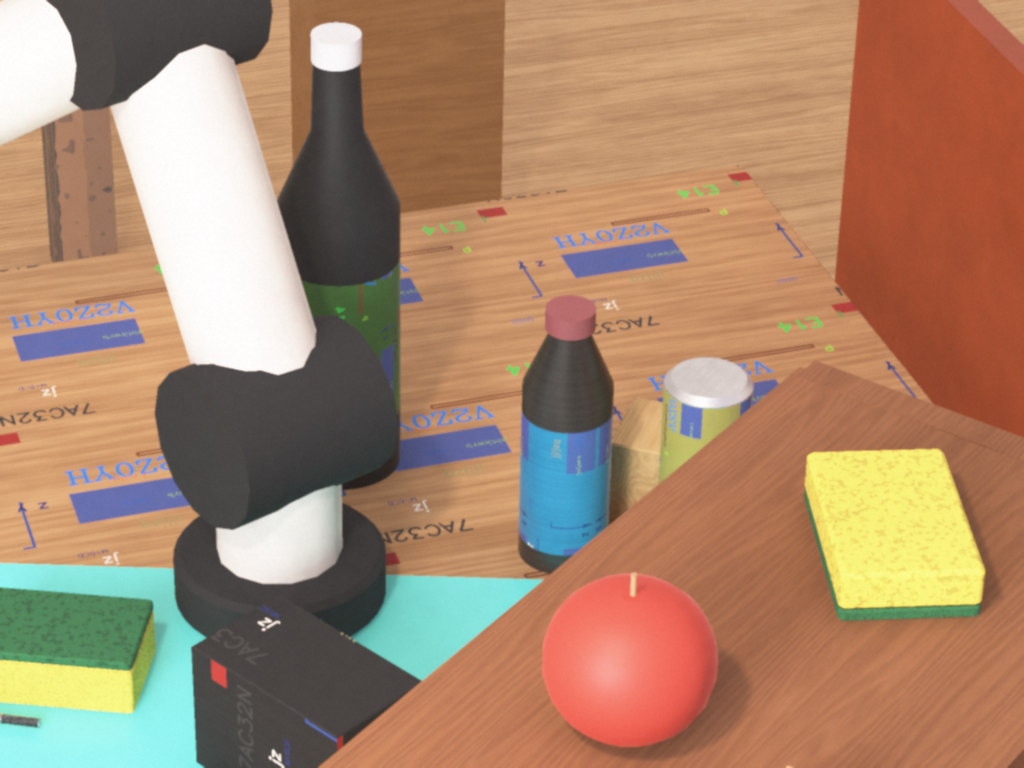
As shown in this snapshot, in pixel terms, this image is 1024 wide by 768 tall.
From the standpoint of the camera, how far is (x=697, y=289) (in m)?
2.175

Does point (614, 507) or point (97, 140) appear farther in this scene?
point (97, 140)

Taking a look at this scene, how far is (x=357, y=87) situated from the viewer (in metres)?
1.838

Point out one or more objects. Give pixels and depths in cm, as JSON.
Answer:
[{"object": "box", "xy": [286, 690], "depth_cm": 165.0}, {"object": "sponge", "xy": [893, 535], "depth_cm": 135.8}]

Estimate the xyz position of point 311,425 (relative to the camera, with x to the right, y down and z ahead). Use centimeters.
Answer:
(-11.4, 2.3, 175.0)

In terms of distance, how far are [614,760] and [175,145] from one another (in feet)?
1.944

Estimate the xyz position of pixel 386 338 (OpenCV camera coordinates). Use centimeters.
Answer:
(-7.8, -2.8, 191.3)

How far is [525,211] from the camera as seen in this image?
2.265m

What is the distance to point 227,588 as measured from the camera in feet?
5.924

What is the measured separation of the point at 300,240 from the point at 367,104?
1.555m

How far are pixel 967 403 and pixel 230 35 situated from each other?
0.721m

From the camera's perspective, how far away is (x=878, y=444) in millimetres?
1465

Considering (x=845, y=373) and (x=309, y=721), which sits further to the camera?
(x=309, y=721)

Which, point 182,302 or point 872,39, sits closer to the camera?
point 182,302

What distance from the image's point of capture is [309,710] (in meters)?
1.636

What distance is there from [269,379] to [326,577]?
13.7cm

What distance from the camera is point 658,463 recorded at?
1900mm

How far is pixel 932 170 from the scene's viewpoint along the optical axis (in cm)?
222.3
